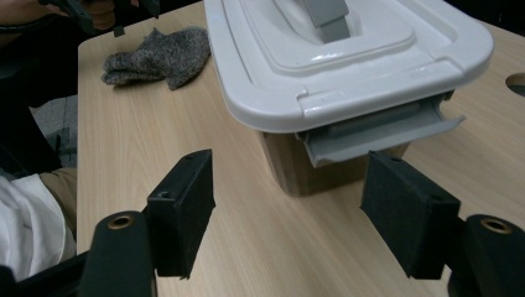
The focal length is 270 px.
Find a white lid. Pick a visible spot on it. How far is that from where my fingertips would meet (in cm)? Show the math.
Where the fingertips would meet: at (283, 164), depth ≈ 11.2 cm
White lid: at (301, 83), depth ≈ 16.6 cm
Forward = object depth - fingertip depth = 16.6 - 11.2 = 5.4 cm
Right of the fingertips ≈ 1.5 cm
Down from the fingertips ≈ -4.7 cm
Total distance = sqrt(forward^2 + right^2 + down^2) = sqrt(5.4^2 + 1.5^2 + (-4.7)^2) = 7.3 cm
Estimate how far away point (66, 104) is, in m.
1.617
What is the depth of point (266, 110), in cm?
14.6
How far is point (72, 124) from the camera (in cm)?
148.3
